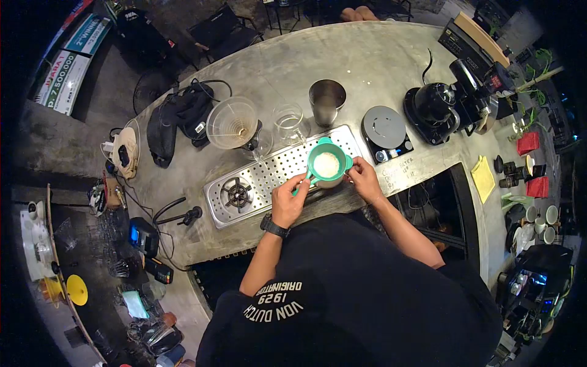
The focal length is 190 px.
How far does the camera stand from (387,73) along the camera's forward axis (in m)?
0.565

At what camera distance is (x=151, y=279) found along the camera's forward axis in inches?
23.04

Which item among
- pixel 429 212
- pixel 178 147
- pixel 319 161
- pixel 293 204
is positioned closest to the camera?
pixel 293 204

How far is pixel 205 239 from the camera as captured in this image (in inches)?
23.15

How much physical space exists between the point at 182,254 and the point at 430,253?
80.6cm

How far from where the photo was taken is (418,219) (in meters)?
1.350

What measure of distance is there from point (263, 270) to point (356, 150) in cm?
42.9

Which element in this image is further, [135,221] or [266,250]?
[135,221]

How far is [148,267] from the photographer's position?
1.951 feet

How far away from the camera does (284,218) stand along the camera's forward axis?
1.272ft

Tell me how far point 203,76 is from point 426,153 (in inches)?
36.51

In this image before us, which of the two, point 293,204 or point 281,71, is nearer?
point 293,204

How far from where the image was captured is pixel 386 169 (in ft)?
1.792

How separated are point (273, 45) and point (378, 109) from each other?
1.600ft

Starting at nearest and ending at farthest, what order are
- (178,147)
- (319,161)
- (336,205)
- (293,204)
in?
(293,204), (319,161), (336,205), (178,147)

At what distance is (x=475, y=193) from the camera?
512mm

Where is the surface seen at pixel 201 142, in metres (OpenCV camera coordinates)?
(-0.328, -0.155, 0.551)

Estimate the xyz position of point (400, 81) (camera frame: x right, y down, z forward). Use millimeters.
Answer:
(380, -406, 555)

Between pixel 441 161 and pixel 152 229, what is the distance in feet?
3.774

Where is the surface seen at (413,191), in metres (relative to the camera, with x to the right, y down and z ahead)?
(0.896, 0.025, 1.286)

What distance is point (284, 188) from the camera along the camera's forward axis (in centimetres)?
39.2

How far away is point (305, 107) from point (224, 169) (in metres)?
0.338
